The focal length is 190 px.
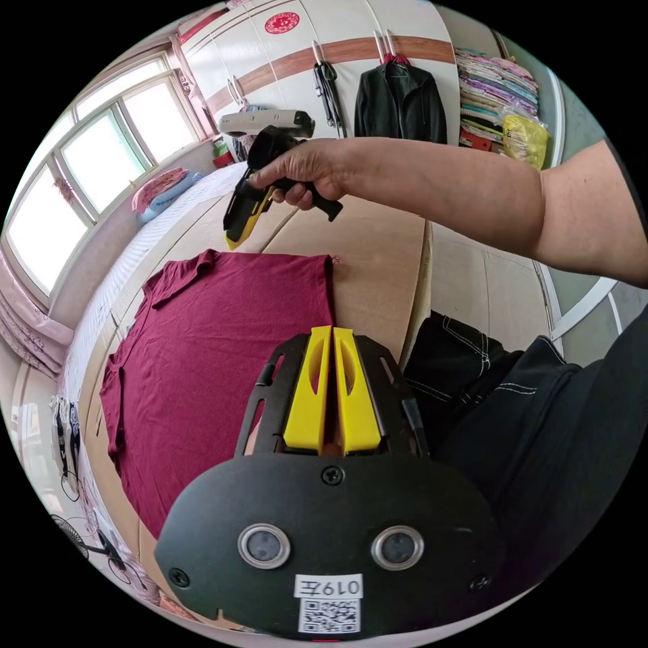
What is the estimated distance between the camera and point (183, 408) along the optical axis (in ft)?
0.981

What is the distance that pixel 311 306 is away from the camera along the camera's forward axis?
343mm

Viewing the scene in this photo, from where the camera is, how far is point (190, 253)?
63.8cm

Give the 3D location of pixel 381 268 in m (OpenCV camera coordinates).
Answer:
(0.110, -0.122, 0.366)

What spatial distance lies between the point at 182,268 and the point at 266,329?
470mm

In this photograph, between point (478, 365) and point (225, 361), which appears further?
point (225, 361)

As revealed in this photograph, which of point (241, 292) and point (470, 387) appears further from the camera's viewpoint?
point (241, 292)

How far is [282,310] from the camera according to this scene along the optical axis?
35.2 centimetres

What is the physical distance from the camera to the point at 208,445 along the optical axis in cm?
26.0

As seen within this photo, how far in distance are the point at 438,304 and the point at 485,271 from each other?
0.698 m

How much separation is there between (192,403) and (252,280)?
0.293m

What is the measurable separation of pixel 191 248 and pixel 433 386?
0.980 m

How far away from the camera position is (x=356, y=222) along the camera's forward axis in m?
0.451

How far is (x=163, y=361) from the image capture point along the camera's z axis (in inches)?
14.46

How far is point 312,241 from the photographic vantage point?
17.43 inches

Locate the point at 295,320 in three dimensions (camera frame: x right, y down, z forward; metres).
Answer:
(-0.056, -0.015, 0.337)

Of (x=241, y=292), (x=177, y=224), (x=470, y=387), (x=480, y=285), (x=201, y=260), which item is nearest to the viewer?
(x=470, y=387)

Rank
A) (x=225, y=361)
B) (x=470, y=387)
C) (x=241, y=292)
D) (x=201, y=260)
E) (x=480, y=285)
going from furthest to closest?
(x=480, y=285) → (x=201, y=260) → (x=241, y=292) → (x=225, y=361) → (x=470, y=387)

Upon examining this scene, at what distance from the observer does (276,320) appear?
346 millimetres

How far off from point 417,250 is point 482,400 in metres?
0.332

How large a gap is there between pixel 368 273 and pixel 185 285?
0.531 meters

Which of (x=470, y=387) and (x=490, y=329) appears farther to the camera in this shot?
(x=490, y=329)

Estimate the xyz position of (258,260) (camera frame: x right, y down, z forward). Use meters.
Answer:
(-0.165, -0.165, 0.428)
